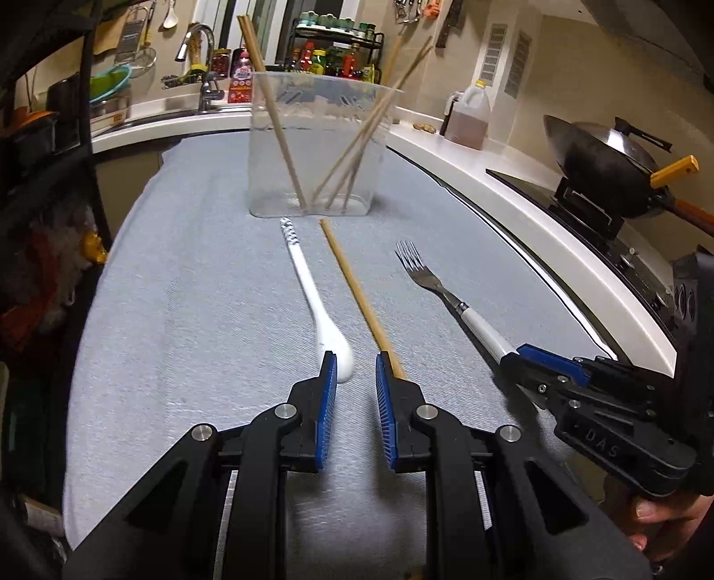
What's the z-distance of pixel (x=496, y=384) from the camera in centimetres?
17.0 cm
How far into the scene is pixel (x=203, y=203), counting from the camera in centimetres?
28.2 cm
I need to know: is pixel (x=396, y=436) over 4 cm from the camera? Yes or no?
yes
Roughly how far is pixel (x=396, y=436) from pixel (x=191, y=270) in the actual scene in centimetres?
20.4 cm
Could you estimate how far pixel (x=507, y=479) is from the camera in centimetres?
4.9 cm
Can you tell how far pixel (x=191, y=270) is from the camera in centimetres?
19.7 cm
